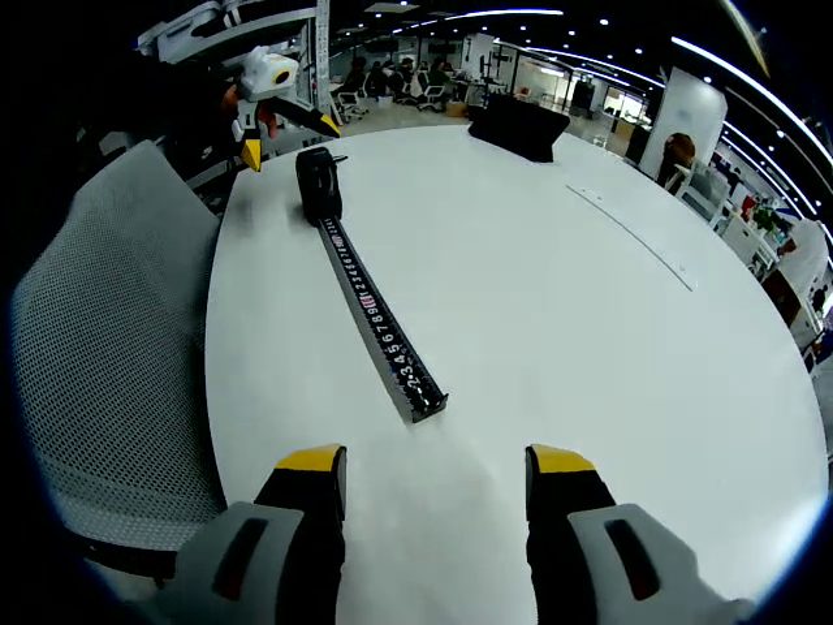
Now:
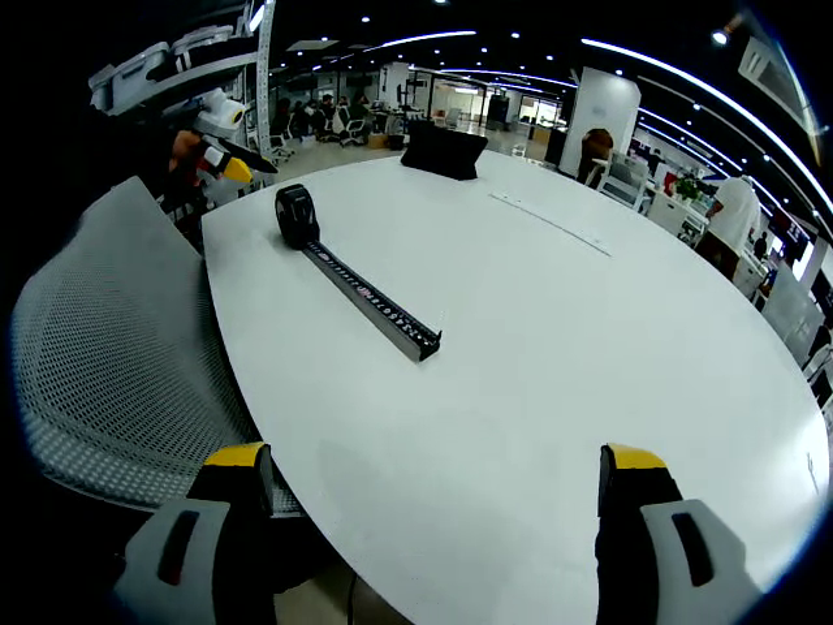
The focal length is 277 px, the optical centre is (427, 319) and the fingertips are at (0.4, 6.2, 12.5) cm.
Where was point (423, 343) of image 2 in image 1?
[421, 401]
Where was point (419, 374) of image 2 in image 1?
[411, 439]
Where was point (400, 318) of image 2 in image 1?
[401, 353]
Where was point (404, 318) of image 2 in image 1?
[407, 355]
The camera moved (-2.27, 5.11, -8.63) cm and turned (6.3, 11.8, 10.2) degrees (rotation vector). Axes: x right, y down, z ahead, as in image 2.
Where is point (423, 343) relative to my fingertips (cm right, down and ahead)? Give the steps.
Match in image 1: (421, 401)
Lens distortion: small
Corrected for the turn = (421, 401) rotated by (-6.3, -11.8, -10.2) degrees = (380, 442)
Parallax in y = 442 - 343 = 99 px
Pixels from centre = 442 - 319 = 123 px
Depth = (focal length * move down - pixels from centre * move ahead) / parallax = (277 * 5.11 - 123 * (-8.63)) / 99 = (1415.47 - (-1061.49)) / 99 = 2476.96 / 99 = 25.0 cm
Right of the camera = (x - centre x) * depth / focal length = (423 - 427) * 25.0 / 277 = -0.4 cm
Down from the camera = (y - centre y) * depth / focal length = (343 - 319) * 25.0 / 277 = 2.2 cm
Offset = (right, down, depth) - fingertips = (-0.4, 2.2, 25.0) - (0.4, 6.2, 12.5) = (-0.8, -4.0, 12.5) cm
Between the fingers? no
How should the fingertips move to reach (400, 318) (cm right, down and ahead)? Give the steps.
Match in image 1: (401, 353)
Lens distortion: small
Corrected for the turn = (401, 353) rotated by (-6.3, -11.8, -10.2) degrees = (350, 396)
Parallax in y = 396 - 318 = 78 px
Pixels from centre = 396 - 319 = 77 px
Depth = (focal length * move down - pixels from centre * move ahead) / parallax = (277 * 5.11 - 77 * (-8.63)) / 78 = (1415.47 - (-664.51)) / 78 = 2079.98 / 78 = 26.7 cm
Right of the camera = (x - centre x) * depth / focal length = (400 - 427) * 26.7 / 277 = -2.6 cm
Down from the camera = (y - centre y) * depth / focal length = (318 - 319) * 26.7 / 277 = -0.1 cm
Offset = (right, down, depth) - fingertips = (-2.6, -0.1, 26.7) - (0.4, 6.2, 12.5) = (-3.0, -6.3, 14.2) cm
Between the fingers? no
